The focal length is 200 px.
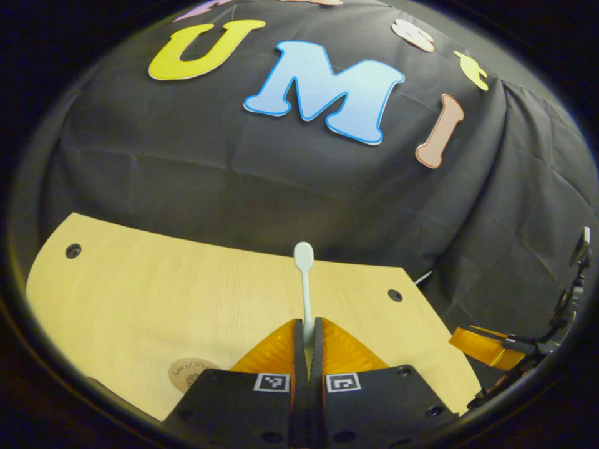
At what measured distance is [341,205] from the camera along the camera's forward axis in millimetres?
657

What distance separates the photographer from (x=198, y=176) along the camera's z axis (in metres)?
0.507

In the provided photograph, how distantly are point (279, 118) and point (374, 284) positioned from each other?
25.21 inches

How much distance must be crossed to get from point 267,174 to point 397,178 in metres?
0.424

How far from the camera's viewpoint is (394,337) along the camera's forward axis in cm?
40.2

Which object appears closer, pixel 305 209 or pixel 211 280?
pixel 211 280

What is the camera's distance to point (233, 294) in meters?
0.403

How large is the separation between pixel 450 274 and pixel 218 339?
33.45 inches

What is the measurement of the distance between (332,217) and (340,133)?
0.315 m

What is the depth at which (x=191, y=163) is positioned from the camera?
483mm

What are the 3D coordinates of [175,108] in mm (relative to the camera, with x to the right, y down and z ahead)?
(-347, -367, 382)

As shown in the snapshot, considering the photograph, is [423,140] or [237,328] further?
[423,140]

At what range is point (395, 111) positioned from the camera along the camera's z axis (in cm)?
49.1

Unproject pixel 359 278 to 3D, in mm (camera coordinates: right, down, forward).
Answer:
(192, 198, 603)

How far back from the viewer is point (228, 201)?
568mm

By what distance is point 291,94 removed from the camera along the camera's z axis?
43.8cm

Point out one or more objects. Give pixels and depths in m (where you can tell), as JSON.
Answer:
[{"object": "wooden desktop", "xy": [158, 293], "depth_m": 0.322}, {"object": "white toothbrush", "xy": [304, 275]}, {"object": "round coaster", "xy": [188, 371]}]
